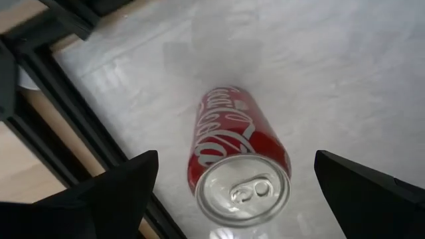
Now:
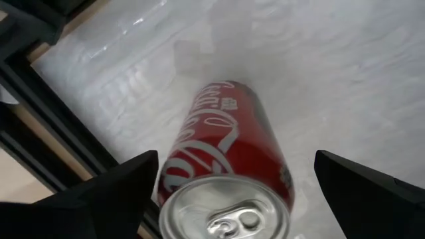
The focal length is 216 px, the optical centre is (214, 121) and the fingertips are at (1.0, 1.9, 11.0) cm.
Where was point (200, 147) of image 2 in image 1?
[229, 134]
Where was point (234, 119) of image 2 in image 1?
[248, 117]
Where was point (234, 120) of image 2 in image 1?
[249, 117]
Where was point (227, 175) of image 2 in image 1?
[251, 154]
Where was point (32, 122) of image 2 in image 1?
[46, 108]
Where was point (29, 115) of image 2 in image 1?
[46, 101]
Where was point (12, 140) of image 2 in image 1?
[24, 123]
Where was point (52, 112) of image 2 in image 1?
[69, 100]
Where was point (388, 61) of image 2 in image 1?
[357, 82]
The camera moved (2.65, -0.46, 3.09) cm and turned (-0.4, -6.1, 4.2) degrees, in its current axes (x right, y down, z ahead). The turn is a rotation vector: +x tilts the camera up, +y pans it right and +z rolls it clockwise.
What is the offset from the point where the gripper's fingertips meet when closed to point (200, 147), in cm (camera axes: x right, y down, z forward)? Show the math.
In image 1: (229, 134)
Lens distortion: small
With the camera's turn undone = (229, 134) rotated by (0.4, 6.1, -4.2) degrees = (253, 131)
Shift in x = 253 - 200 = 53 px
Pixels from centre = 253 - 214 = 39 px
Depth = (focal length × move right - pixels from centre × move ahead) / shift = (216 × 2.65 - 39 × 3.09) / 53 = (572.4 - 120.51) / 53 = 451.89 / 53 = 8.5 cm
Right of the camera = (x - centre x) × depth / focal length = (200 - 214) × 8.5 / 216 = -0.6 cm
Down from the camera = (y - centre y) × depth / focal length = (147 - 121) × 8.5 / 216 = 1.0 cm
From the fingertips = (right, down, depth) - fingertips = (-0.6, 1.0, 8.5) - (1.0, 1.9, 11.0) = (-1.6, -0.9, -2.5) cm
Between the fingers? maybe
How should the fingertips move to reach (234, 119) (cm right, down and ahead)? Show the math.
In image 1: (248, 117)
Lens distortion: small
With the camera's turn undone = (248, 117) rotated by (0.4, 6.1, -4.2) degrees = (272, 112)
Shift in x = 272 - 234 = 38 px
Pixels from centre = 272 - 214 = 58 px
Depth = (focal length × move right - pixels from centre × move ahead) / shift = (216 × 2.65 - 58 × 3.09) / 38 = (572.4 - 179.22) / 38 = 393.18 / 38 = 10.3 cm
Right of the camera = (x - centre x) × depth / focal length = (234 - 214) × 10.3 / 216 = 1.0 cm
Down from the camera = (y - centre y) × depth / focal length = (119 - 121) × 10.3 / 216 = -0.1 cm
From the fingertips = (right, down, depth) - fingertips = (1.0, -0.1, 10.3) - (1.0, 1.9, 11.0) = (0.0, -2.0, -0.7) cm
Between the fingers? no
